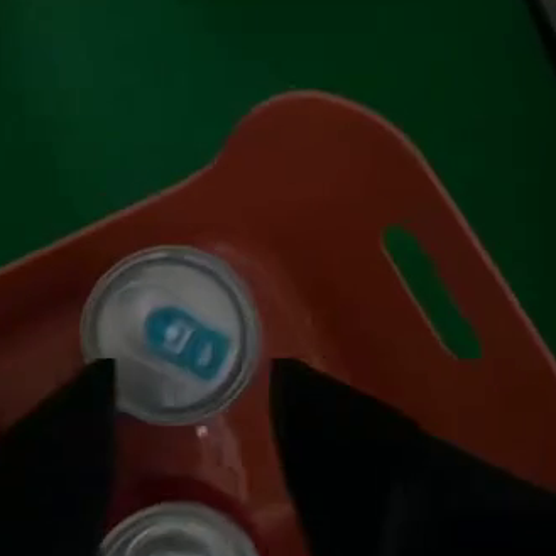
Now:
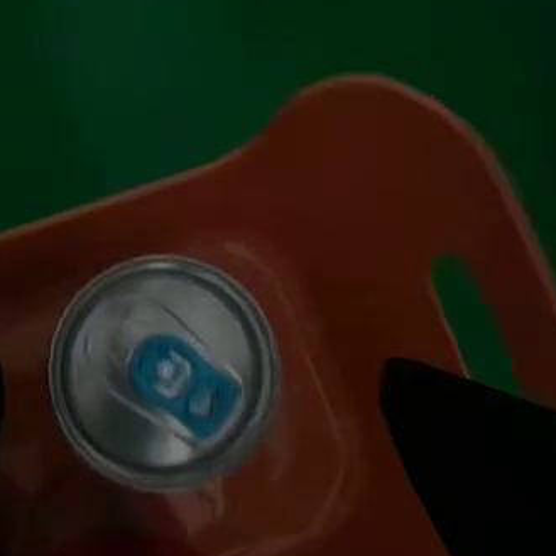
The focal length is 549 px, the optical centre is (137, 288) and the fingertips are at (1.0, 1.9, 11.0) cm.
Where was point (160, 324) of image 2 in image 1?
[162, 299]
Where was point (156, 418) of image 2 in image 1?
[170, 370]
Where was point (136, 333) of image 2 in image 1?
[144, 309]
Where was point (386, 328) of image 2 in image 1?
[356, 296]
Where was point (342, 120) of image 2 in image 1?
[289, 130]
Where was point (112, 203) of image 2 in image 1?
[117, 218]
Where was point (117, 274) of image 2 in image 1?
[124, 267]
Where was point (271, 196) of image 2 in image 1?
[243, 198]
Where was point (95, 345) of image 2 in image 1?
[115, 322]
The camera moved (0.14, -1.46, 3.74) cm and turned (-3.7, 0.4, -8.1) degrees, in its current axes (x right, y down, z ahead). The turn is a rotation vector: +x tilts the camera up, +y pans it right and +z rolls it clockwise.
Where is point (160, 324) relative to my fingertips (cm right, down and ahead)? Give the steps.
In image 1: (162, 299)
Lens distortion: small
With the camera's turn undone = (162, 299) rotated by (3.7, -0.4, 8.1) degrees = (159, 267)
Parallax in y = 267 - 324 = -57 px
Pixels from centre = 267 - 288 = -21 px
Depth = (focal length * move down - pixels from centre * move ahead) / parallax = (549 * (-1.46) - (-21) * 3.74) / (-57) = (-801.54 - (-78.54)) / (-57) = -723 / (-57) = 12.7 cm
Right of the camera = (x - centre x) * depth / focal length = (160 - 137) * 12.7 / 549 = 0.5 cm
Down from the camera = (y - centre y) * depth / focal length = (324 - 288) * 12.7 / 549 = 0.8 cm
Offset = (right, down, depth) - fingertips = (0.5, 0.8, 12.7) - (1.0, 1.9, 11.0) = (-0.5, -1.1, 1.7) cm
Between the fingers? no
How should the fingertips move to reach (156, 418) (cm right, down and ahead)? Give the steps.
In image 1: (170, 370)
Lens distortion: small
With the camera's turn undone = (170, 370) rotated by (3.7, -0.4, 8.1) degrees = (157, 338)
Parallax in y = 338 - 418 = -80 px
Pixels from centre = 338 - 288 = 50 px
Depth = (focal length * move down - pixels from centre * move ahead) / parallax = (549 * (-1.46) - 50 * 3.74) / (-80) = (-801.54 - 187) / (-80) = -988.54 / (-80) = 12.4 cm
Right of the camera = (x - centre x) * depth / focal length = (156 - 137) * 12.4 / 549 = 0.4 cm
Down from the camera = (y - centre y) * depth / focal length = (418 - 288) * 12.4 / 549 = 2.9 cm
Offset = (right, down, depth) - fingertips = (0.4, 2.9, 12.4) - (1.0, 1.9, 11.0) = (-0.6, 1.0, 1.4) cm
Between the fingers? maybe
